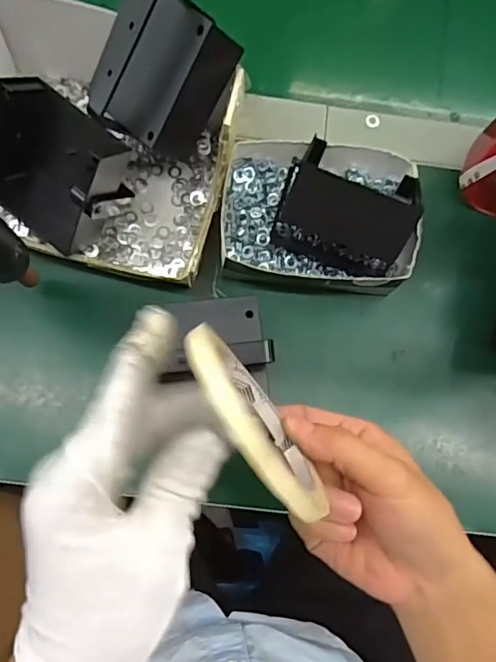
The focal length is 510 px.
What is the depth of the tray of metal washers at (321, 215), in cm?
40.0
